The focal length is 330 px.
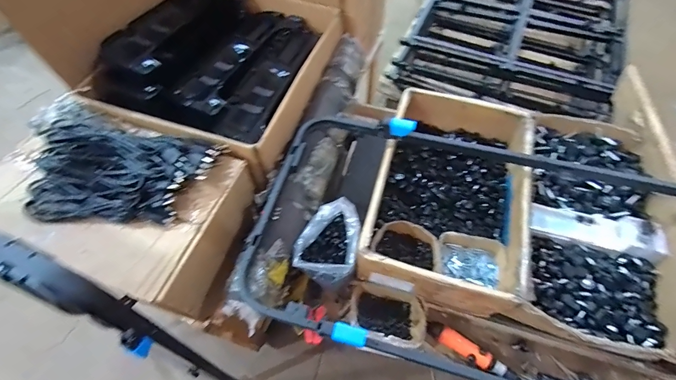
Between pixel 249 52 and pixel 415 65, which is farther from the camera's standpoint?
pixel 415 65

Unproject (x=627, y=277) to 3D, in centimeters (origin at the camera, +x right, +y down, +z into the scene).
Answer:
(67.9, 20.5, 76.7)

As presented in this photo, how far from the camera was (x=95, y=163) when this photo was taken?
70.1cm

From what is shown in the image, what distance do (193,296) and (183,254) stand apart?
0.11 metres

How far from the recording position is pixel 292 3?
42.68 inches

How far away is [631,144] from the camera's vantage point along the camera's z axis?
0.90 metres

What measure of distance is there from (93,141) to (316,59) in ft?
1.90

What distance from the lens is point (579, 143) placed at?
3.058 feet

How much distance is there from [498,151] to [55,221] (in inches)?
39.97

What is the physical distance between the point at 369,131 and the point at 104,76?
720 mm

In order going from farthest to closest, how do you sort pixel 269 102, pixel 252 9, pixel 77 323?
pixel 77 323 → pixel 252 9 → pixel 269 102

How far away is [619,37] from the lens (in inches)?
66.01

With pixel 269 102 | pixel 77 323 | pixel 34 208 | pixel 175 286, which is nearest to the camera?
pixel 175 286

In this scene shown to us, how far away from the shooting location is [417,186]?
3.091 feet

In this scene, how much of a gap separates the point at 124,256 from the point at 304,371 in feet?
3.17

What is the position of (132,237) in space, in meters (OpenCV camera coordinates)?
(-0.422, 0.097, 0.671)

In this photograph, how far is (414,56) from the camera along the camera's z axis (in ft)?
5.79

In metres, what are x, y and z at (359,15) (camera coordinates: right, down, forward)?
(0.068, -0.555, 1.043)

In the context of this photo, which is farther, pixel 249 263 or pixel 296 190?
pixel 296 190

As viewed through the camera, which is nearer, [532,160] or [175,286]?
[175,286]

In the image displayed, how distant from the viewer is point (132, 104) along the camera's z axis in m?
0.81

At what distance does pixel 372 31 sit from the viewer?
124.8 centimetres

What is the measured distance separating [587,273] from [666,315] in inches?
6.64
